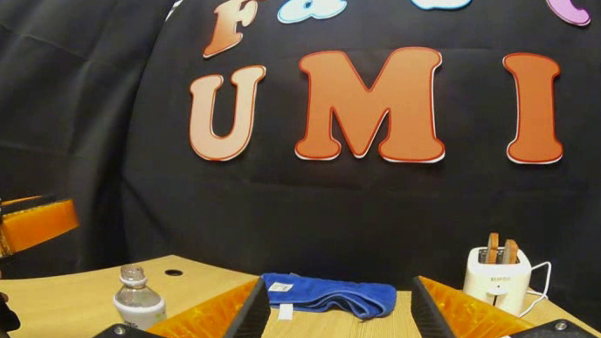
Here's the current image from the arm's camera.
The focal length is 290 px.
(1) Which of the blue cloth near 330,296 and the white toaster near 497,277 is at the greater distance from the camera? Use a full sentence.
Solution: Of the blue cloth near 330,296 and the white toaster near 497,277, the camera is farther from the blue cloth.
(2) nearer the camera? the spot at 165,327 or the spot at 533,310
Use a full sentence.
Solution: In the depth comparison of the spot at 165,327 and the spot at 533,310, the closer one is the spot at 165,327.
(3) Can you tell how far the spot at 383,66 is from the camera? Use a full sentence.
Solution: The z-distance from the camera to the spot at 383,66 is 60.8 cm.
